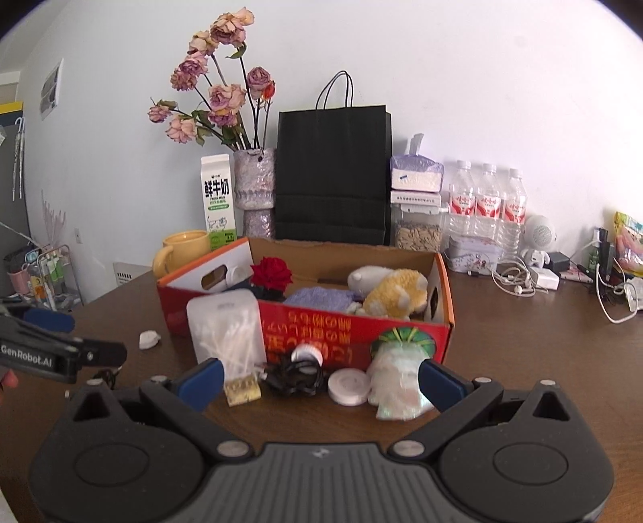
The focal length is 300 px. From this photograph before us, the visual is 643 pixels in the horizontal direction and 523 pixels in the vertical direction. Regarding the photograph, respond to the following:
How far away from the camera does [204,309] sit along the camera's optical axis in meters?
0.241

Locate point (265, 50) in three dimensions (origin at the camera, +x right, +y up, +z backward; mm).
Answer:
(-156, 653, -611)

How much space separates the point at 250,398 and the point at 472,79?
0.750 m

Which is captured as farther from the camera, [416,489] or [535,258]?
[535,258]

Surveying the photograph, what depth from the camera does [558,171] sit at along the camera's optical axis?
50.0cm

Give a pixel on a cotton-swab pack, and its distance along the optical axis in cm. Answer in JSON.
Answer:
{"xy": [228, 334], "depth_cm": 24.3}

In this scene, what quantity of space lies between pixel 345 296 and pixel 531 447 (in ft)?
1.125

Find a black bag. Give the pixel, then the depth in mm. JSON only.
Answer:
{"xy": [333, 173], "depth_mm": 597}

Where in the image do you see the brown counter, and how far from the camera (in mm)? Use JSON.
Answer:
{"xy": [522, 363], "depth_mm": 282}

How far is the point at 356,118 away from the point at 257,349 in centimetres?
50.2

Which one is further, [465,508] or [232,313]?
[232,313]

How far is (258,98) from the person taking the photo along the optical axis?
52.2 centimetres

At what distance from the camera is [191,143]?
2.621 ft

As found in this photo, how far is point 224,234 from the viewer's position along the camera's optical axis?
68.5 cm

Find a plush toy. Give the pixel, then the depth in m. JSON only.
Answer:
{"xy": [395, 291], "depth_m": 0.338}

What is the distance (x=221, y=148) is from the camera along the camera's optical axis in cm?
77.2

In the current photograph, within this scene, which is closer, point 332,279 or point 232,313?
point 232,313

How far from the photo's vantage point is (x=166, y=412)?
6.5cm

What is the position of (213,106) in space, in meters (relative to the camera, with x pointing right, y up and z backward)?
(-0.227, 0.385, -0.512)

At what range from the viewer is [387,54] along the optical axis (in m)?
0.534
